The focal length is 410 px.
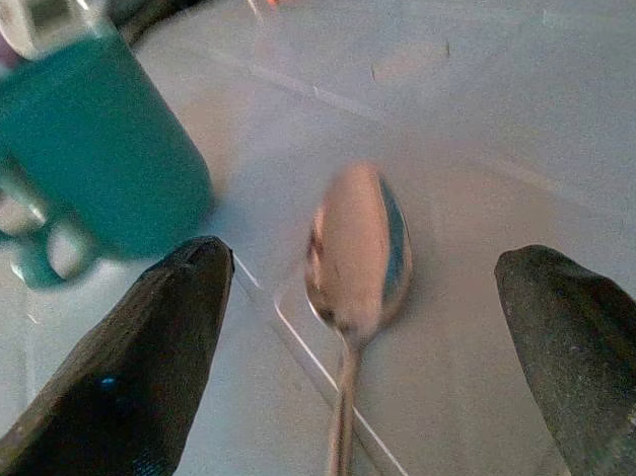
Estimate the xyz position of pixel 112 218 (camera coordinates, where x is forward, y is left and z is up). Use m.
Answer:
(0.170, 0.086, 0.008)

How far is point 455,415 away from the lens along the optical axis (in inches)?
4.39

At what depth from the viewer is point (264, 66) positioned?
0.311 m

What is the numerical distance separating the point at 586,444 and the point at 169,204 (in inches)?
6.70

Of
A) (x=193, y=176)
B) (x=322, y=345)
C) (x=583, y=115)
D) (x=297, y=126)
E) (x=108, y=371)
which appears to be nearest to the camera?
(x=108, y=371)

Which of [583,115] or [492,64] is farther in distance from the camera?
[492,64]

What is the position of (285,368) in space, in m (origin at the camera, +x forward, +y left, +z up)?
(0.139, 0.011, -0.044)

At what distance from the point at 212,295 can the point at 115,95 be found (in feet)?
0.355

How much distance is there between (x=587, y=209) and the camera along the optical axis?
137mm

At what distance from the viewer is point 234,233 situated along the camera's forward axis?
0.638 ft

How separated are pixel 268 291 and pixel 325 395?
0.050 meters

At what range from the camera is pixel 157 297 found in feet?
0.232

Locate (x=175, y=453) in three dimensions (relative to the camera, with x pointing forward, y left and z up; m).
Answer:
(0.070, 0.024, -0.037)

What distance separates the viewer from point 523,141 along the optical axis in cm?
16.7

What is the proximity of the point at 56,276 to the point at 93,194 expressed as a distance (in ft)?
0.111

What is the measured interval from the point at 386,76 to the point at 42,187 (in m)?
0.182

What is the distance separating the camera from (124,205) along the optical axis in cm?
17.1

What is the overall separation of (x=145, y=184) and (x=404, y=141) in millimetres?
118

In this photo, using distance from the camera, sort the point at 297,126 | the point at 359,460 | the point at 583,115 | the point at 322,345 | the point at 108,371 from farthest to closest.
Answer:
the point at 297,126 > the point at 583,115 > the point at 322,345 > the point at 359,460 > the point at 108,371

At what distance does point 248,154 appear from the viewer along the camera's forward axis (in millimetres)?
236

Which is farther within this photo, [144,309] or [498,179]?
[498,179]

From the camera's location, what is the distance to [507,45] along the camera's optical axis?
0.214 m
